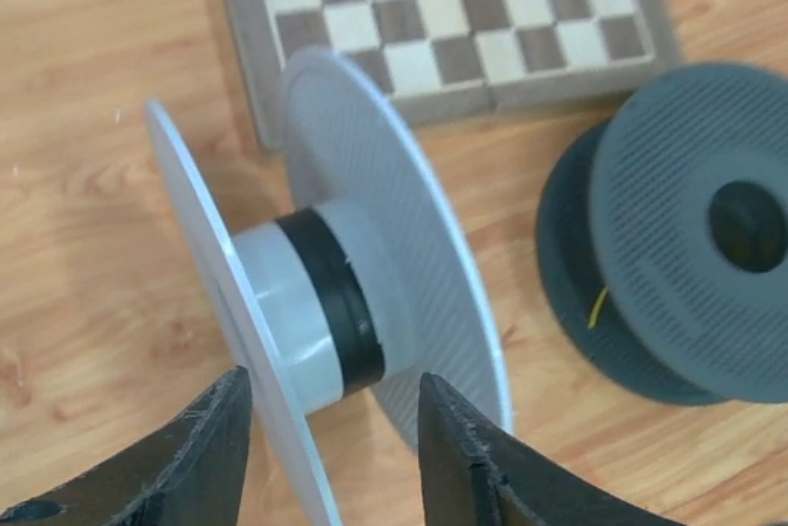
From the fingertips, the nearer of the dark grey spool at x=717, y=206 and the white spool at x=361, y=176 is the white spool.
Measured along the approach axis, the fingertips are short of the chessboard at x=485, y=25 by 31.2 cm.
The horizontal offset in the image from the tool tip to the chessboard at x=485, y=25 is 9.1 cm to the right.
